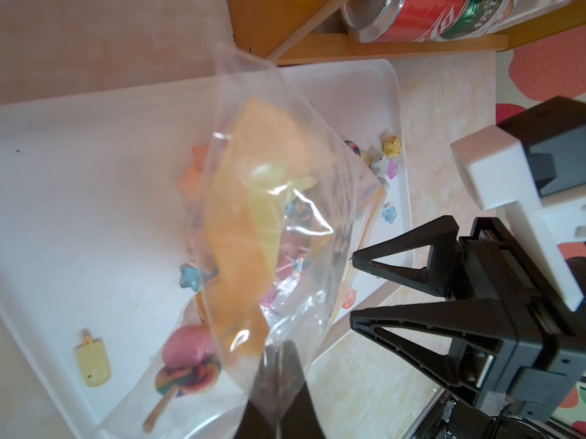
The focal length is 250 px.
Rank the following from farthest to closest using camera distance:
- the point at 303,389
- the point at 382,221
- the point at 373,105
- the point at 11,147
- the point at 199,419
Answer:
the point at 382,221, the point at 373,105, the point at 199,419, the point at 11,147, the point at 303,389

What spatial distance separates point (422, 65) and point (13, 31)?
1.335 feet

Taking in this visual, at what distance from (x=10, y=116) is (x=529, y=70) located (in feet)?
2.431

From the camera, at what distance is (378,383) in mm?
373

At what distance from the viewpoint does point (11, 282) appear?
0.427 ft

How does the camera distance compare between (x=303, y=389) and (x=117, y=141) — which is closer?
(x=303, y=389)

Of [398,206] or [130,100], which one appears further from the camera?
[398,206]

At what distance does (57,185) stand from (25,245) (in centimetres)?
3.7

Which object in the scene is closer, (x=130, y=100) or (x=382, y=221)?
(x=130, y=100)

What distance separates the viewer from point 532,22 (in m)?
0.391

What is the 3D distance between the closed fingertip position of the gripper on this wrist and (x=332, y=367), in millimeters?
251

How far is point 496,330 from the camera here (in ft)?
0.430

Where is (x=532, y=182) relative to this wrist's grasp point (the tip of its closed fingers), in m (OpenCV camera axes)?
(0.110, -0.064, 0.018)

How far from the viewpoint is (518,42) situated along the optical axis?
1.375ft

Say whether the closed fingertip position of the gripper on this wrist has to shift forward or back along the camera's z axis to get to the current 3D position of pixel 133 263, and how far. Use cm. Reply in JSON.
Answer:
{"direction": "forward", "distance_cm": 7.0}

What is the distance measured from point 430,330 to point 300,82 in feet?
0.680

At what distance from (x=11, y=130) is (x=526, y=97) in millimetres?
747

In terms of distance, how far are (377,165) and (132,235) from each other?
0.258 metres

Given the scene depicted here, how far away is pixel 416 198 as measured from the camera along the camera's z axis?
1.220 feet

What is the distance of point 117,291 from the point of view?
16.2 cm

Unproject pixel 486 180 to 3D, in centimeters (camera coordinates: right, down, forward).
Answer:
(8.4, -1.6, 11.4)

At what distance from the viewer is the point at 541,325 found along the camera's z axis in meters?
0.133

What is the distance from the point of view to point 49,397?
0.148 metres

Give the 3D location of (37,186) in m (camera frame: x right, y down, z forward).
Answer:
(-0.149, -0.018, 0.132)

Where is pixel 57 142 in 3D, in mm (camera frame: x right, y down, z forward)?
(-140, -43, 135)

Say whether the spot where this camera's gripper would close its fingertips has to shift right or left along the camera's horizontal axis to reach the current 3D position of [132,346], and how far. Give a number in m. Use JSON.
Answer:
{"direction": "left", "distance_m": 0.110}

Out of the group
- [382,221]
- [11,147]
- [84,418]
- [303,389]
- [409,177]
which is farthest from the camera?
[409,177]
